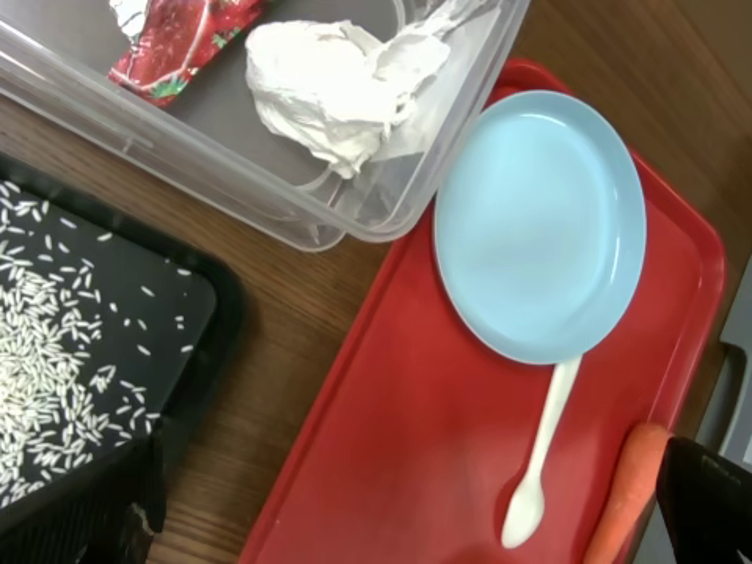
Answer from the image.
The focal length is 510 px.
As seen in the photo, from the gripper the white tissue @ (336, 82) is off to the left.
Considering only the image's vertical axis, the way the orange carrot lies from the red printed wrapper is down.
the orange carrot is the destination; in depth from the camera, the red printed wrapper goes farther
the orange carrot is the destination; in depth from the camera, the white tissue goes farther
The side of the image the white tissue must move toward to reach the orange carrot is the right.
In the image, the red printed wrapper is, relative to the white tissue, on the left.
